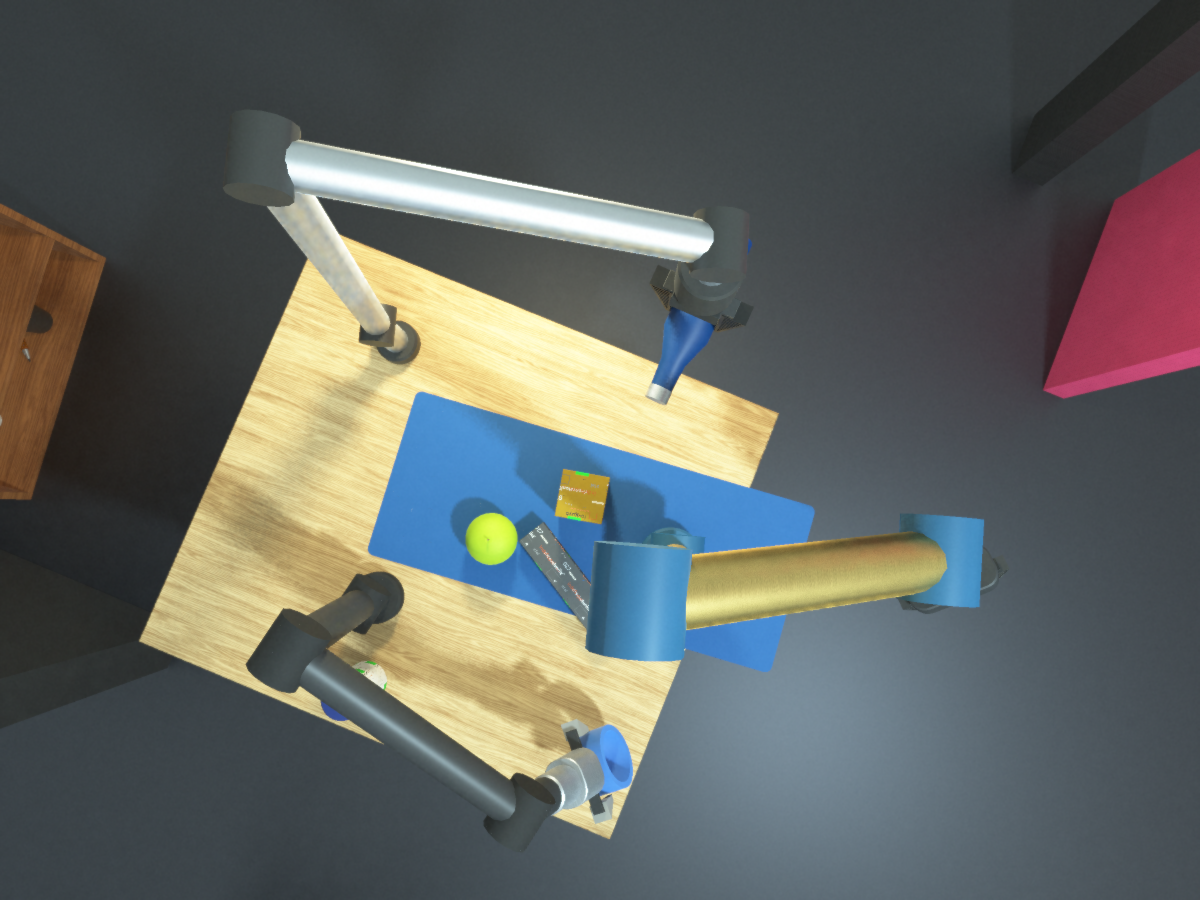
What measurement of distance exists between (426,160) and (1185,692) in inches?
91.96

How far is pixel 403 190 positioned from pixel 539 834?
6.152ft

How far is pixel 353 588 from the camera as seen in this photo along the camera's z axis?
4.324ft

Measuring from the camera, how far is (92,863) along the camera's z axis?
2.19 metres

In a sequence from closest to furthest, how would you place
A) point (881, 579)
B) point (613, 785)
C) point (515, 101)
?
point (881, 579) < point (613, 785) < point (515, 101)

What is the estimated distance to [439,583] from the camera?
1459 mm

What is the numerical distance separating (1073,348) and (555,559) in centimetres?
151.3

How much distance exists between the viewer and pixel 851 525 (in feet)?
7.37

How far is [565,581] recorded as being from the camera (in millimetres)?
1422

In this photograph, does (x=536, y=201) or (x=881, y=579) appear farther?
(x=881, y=579)

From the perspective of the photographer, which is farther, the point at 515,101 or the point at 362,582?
the point at 515,101

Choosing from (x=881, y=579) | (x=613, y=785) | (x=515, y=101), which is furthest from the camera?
(x=515, y=101)

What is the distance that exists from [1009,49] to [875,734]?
179.7 cm

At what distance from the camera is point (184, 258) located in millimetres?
2290

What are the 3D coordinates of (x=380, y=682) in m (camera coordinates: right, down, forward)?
(-0.345, 0.365, 1.403)

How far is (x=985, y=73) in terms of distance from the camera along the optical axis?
2329 millimetres

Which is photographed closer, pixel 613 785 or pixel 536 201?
pixel 536 201

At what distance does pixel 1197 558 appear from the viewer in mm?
2243

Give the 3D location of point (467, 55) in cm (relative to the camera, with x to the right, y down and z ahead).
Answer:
(-34.5, -102.8, 232.9)

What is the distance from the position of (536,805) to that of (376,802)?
129.8 cm

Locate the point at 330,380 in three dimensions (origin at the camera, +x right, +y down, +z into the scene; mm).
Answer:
(-447, -115, 1482)

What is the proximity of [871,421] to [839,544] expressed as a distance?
151.3cm

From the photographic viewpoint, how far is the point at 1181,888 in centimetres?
218.8
